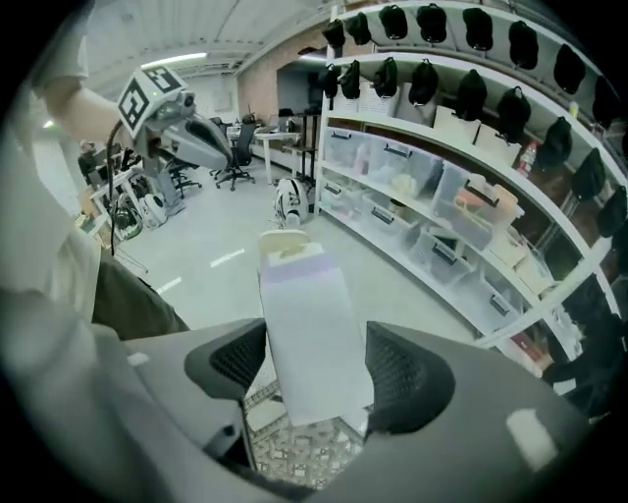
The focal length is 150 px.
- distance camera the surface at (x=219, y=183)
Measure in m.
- 2.094 m
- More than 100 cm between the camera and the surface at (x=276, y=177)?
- yes
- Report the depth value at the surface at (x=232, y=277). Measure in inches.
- 41.6 in
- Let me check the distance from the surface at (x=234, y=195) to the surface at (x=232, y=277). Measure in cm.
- 145.7 cm
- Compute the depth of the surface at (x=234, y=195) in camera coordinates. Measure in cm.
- 193.5 cm
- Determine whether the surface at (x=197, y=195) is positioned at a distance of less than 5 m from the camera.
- yes
